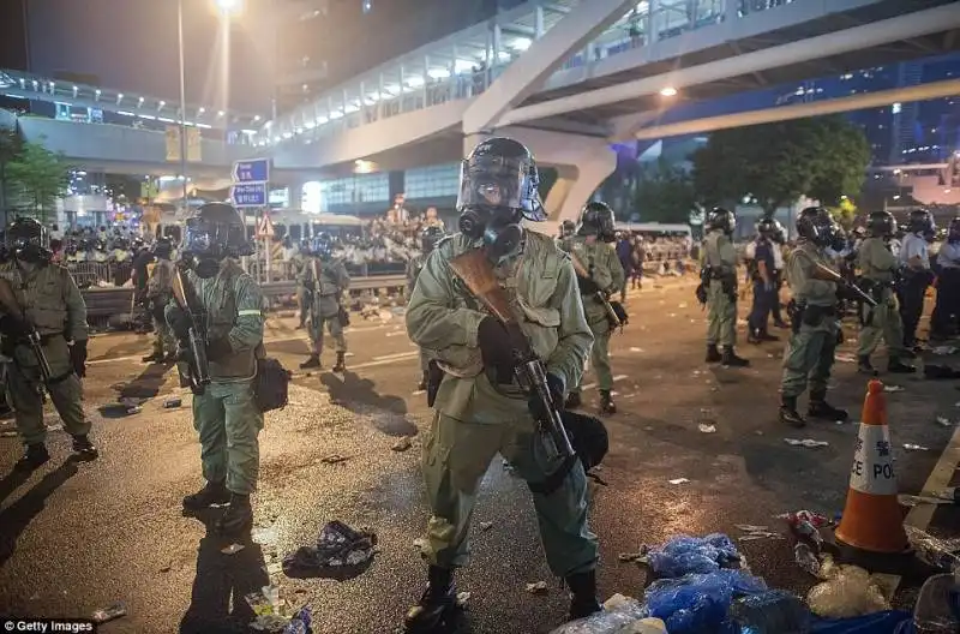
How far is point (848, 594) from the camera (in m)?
2.98
